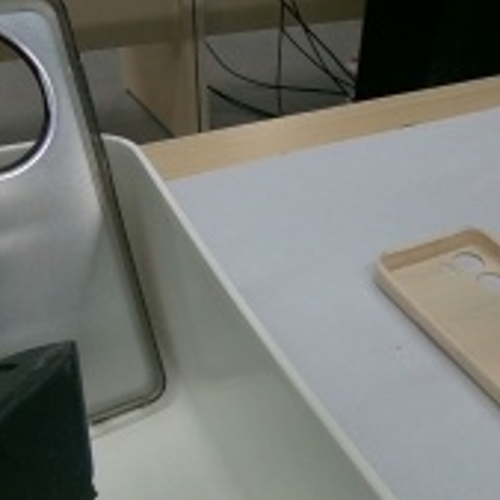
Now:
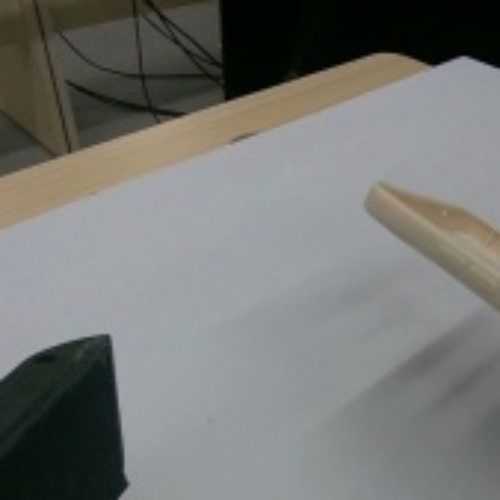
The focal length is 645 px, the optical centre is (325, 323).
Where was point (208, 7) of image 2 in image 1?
[352, 25]
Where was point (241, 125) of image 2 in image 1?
[407, 116]
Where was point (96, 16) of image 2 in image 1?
[245, 24]
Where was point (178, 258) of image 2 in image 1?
[359, 215]
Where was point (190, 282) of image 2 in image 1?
[371, 235]
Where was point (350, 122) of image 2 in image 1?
out of view
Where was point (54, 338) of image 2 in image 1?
[253, 264]
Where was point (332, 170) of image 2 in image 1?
[498, 160]
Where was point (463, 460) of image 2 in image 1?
out of view
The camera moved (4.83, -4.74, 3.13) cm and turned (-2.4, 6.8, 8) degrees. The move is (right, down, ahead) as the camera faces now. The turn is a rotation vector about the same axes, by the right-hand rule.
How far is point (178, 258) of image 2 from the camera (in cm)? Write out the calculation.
In image 1: (359, 215)
Lens distortion: small
With the camera's turn undone = (359, 215) rotated by (2.4, -6.8, -8) degrees = (265, 188)
Disparity in x = 265 - 178 = 87 px
Pixels from centre = 265 - 325 = -60 px
Depth = (focal length * move right - pixels from centre * move ahead) / disparity = (645 * 4.83 - (-60) * 3.13) / 87 = (3115.35 - (-187.8)) / 87 = 3303.15 / 87 = 38.0 cm
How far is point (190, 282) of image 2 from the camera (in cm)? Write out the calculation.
In image 1: (371, 235)
Lens distortion: small
With the camera's turn undone = (371, 235) rotated by (2.4, -6.8, -8) degrees = (280, 207)
Disparity in x = 280 - 190 = 90 px
Pixels from centre = 280 - 325 = -45 px
Depth = (focal length * move right - pixels from centre * move ahead) / disparity = (645 * 4.83 - (-45) * 3.13) / 90 = (3115.35 - (-140.85)) / 90 = 3256.2 / 90 = 36.2 cm
